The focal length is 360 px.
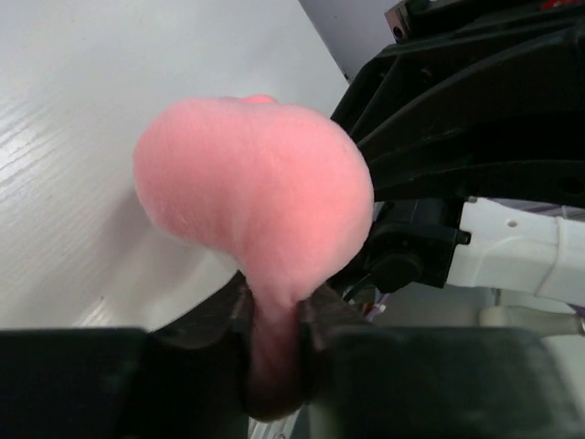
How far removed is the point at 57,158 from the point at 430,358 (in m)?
0.26

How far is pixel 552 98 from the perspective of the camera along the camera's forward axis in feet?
0.31

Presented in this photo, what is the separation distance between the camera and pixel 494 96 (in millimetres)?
104

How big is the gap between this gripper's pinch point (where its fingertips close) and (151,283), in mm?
145

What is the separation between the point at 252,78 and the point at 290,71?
65 millimetres

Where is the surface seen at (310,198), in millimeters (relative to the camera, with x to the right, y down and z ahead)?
(4, -7, 89)

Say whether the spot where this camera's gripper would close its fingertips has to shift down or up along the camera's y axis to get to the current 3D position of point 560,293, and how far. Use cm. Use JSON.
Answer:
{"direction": "down", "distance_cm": 3.4}

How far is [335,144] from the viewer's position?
0.300ft

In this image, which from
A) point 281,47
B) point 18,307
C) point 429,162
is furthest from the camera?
point 281,47

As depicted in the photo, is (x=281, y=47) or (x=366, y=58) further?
(x=366, y=58)

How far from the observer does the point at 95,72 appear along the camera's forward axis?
0.25 meters

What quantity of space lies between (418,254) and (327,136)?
0.726 ft

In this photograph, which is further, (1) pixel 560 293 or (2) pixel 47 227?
(1) pixel 560 293

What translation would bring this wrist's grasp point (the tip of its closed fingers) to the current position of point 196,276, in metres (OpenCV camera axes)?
(-0.071, 0.025, 0.131)

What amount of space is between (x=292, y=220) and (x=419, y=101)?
64 millimetres

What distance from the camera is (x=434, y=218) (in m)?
0.29

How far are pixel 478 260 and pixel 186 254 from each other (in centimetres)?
22.5

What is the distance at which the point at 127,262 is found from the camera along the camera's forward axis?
9.63 inches

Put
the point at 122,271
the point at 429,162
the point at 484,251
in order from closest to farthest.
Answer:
the point at 429,162, the point at 122,271, the point at 484,251

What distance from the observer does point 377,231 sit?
0.30 meters

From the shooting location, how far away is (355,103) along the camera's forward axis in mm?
163

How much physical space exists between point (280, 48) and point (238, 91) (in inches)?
3.90

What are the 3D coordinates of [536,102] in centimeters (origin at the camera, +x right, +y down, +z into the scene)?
(6.7, -3.4, 9.9)

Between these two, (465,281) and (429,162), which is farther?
(465,281)

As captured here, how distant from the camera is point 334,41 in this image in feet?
1.69

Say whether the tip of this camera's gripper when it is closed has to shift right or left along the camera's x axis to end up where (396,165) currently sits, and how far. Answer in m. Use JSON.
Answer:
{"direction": "right", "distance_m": 0.045}

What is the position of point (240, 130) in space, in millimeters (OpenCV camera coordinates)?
(-14, -23, 89)
